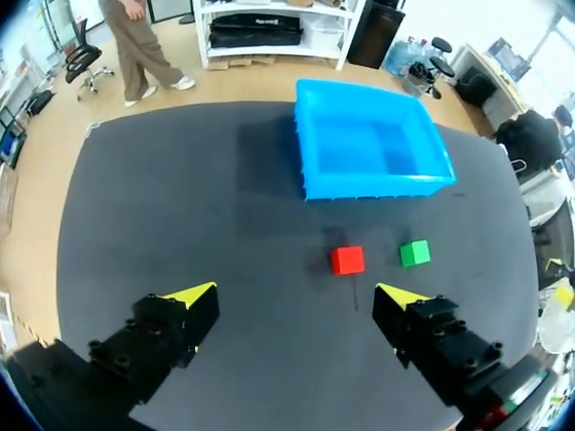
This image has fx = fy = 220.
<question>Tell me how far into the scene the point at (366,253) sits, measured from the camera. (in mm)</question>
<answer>I'd say 268 millimeters.</answer>
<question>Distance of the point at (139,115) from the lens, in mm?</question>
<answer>Looks like 306 millimeters.</answer>
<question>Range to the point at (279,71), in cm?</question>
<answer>Roughly 137 centimeters from the viewpoint.</answer>
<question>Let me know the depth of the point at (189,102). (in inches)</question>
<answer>That's 47 inches.</answer>
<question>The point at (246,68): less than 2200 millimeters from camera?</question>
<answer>Yes</answer>
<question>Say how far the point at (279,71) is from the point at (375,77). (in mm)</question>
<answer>The distance is about 845 millimeters.</answer>
